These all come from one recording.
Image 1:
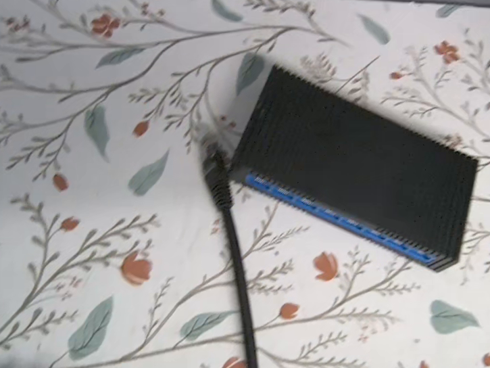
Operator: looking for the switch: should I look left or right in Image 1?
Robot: right
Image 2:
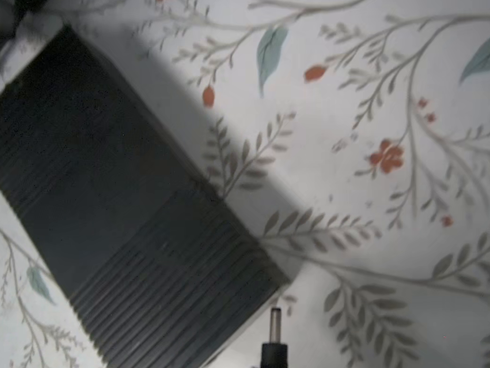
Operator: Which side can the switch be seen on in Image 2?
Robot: left
